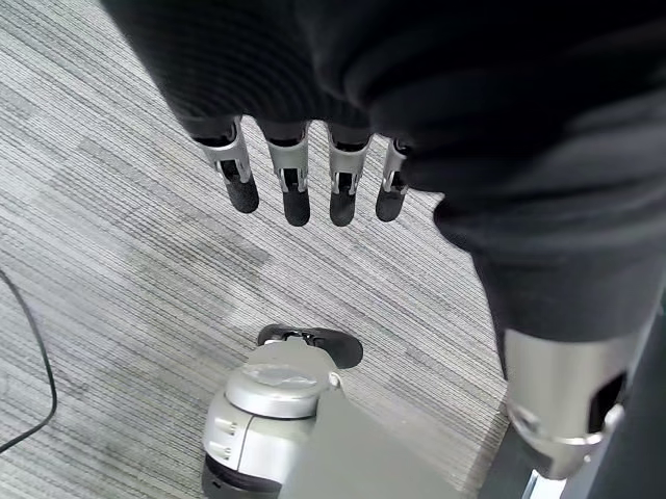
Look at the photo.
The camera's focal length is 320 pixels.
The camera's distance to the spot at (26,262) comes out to 478 mm.
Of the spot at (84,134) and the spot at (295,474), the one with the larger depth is the spot at (84,134).
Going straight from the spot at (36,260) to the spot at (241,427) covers 498 mm.
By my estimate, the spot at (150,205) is 515 mm from the camera.
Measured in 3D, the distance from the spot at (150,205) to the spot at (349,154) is 478 mm.
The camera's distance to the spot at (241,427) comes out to 191 mm.
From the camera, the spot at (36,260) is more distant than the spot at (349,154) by 333 mm.
